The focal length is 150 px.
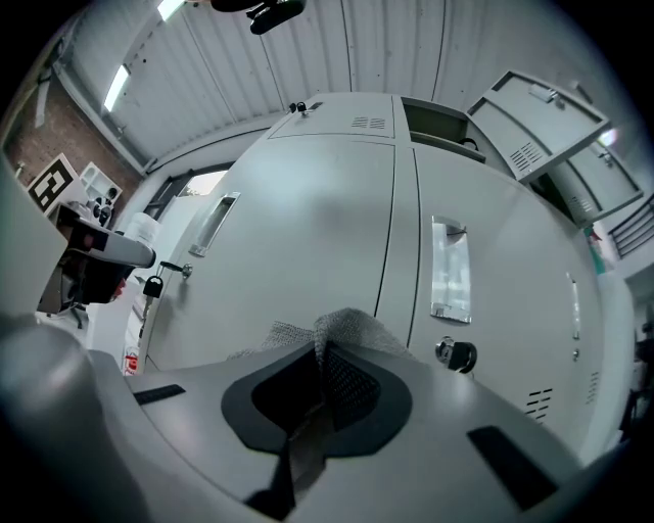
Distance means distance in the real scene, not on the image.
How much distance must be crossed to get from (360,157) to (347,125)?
13.9 centimetres

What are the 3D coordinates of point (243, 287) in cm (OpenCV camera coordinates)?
(-8.0, 2.1, 14.1)

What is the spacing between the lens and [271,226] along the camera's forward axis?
166 millimetres

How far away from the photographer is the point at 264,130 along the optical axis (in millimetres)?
1301

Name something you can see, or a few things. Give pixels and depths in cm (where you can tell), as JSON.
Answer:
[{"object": "cloth", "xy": [336, 330]}, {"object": "door", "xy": [308, 234], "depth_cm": 15.4}]

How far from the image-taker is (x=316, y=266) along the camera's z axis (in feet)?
0.456

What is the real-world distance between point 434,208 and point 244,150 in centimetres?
227.4

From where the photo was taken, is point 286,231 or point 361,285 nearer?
point 361,285

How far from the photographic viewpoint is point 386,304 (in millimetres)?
117

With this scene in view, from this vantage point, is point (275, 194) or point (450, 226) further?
point (275, 194)

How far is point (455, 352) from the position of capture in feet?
0.293

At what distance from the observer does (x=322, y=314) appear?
0.122 metres

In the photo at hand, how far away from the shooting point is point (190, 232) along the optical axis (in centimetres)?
18.8

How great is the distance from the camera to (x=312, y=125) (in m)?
0.267

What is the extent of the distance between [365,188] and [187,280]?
246 mm

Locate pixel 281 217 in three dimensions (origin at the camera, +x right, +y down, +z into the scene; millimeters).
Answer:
(-50, -56, 169)

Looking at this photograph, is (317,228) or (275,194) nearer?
(317,228)

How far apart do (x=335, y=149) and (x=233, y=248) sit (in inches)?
8.36
